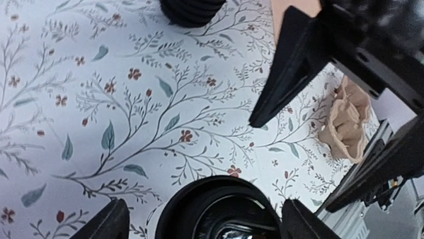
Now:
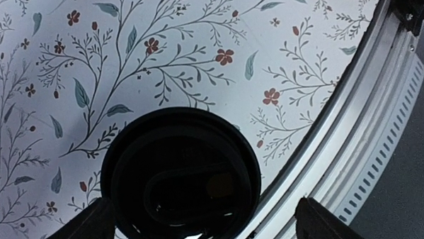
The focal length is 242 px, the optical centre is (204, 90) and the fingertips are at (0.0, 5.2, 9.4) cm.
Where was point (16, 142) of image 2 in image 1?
[13, 132]
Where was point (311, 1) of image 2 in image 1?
[302, 158]
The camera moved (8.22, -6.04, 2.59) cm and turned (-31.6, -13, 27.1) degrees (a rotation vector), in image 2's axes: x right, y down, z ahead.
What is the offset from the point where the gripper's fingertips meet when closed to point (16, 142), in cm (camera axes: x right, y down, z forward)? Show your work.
In image 1: (13, 132)
Lens distortion: too large to triangulate
Depth ~ 21.4 cm
Right of the camera ~ -21.5 cm
Down from the camera ~ 5.8 cm
Offset = (right, down, depth) - fingertips = (-21.5, 5.8, 21.4) - (0.0, 5.2, 9.4) = (-21.5, 0.6, 12.0) cm
Between the fingers? no
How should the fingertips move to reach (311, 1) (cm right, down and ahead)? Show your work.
In image 1: (302, 158)
Lens distortion: large, but it has little effect on this depth
Corrected for the turn = (302, 158) rotated by (31.6, 13, -27.1) degrees = (372, -54)
Shift in x = 372 - 311 = 61 px
Pixels from centre = 372 - 204 = 168 px
Depth = (focal length * move right - pixels from centre * move ahead) / shift = (242 * 8.22 - 168 * 2.59) / 61 = (1989.24 - 435.12) / 61 = 1554.12 / 61 = 25.5 cm
Right of the camera ~ 12.7 cm
Down from the camera ~ -10.6 cm
Offset = (right, down, depth) - fingertips = (12.7, -10.6, 25.5) - (0.0, 5.2, 9.4) = (12.7, -15.8, 16.1) cm
Between the fingers? no
